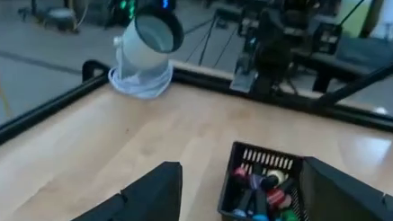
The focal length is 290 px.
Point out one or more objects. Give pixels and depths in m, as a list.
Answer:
- bottles (264, 193): 0.374 m

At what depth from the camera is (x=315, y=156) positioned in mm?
534

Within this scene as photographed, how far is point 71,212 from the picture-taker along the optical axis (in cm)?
35.3

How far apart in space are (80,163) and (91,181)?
0.144 feet

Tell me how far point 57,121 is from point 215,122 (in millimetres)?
293

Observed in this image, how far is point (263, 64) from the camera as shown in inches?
27.63

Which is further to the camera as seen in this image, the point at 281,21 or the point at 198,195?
the point at 281,21

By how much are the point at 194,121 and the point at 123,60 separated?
210 mm

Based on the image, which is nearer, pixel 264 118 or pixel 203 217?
pixel 203 217

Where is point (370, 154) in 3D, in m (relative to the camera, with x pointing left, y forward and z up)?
(-0.350, 0.562, -0.090)

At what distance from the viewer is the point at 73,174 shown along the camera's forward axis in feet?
1.35

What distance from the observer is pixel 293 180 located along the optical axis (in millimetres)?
412

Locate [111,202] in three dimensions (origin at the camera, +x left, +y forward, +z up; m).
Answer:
(0.020, 0.070, -0.022)

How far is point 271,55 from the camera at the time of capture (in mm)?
678

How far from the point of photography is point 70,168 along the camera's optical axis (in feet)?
1.38

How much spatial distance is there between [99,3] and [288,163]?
4.48 metres

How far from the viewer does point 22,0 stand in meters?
4.66

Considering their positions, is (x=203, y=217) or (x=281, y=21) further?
(x=281, y=21)
